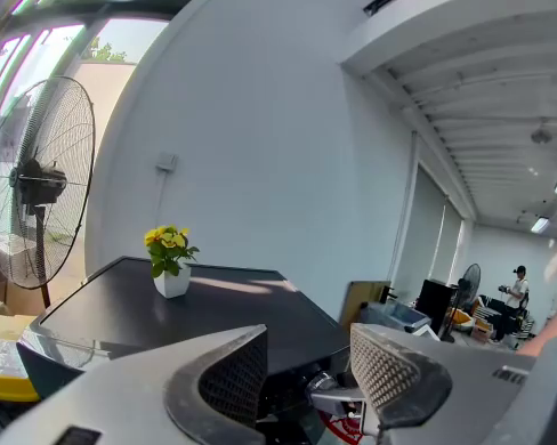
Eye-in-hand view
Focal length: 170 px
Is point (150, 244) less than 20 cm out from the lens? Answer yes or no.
No
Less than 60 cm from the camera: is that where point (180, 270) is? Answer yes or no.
Yes
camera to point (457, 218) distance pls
269.5 cm
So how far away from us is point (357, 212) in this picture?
123.6 cm
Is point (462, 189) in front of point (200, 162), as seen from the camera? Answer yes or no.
No
